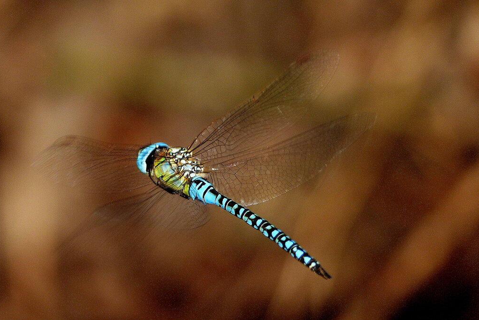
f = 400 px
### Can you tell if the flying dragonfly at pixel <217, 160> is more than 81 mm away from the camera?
Yes.

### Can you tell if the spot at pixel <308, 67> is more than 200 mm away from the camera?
No.

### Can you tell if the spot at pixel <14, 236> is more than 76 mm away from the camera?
Yes.

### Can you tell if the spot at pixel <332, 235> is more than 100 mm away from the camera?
Yes.

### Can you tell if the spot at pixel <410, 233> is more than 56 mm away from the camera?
Yes.

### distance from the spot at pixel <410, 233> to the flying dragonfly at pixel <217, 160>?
About 7.5 cm.

